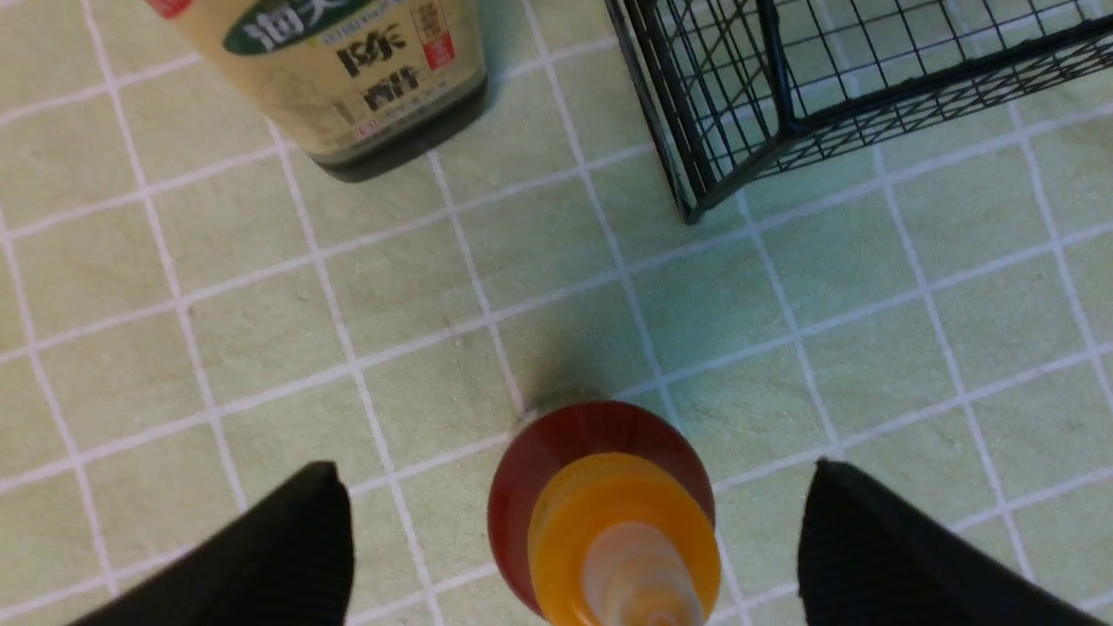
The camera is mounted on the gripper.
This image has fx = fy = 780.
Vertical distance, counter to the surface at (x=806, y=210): 0.0 inches.
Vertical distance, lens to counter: 10.5 inches.
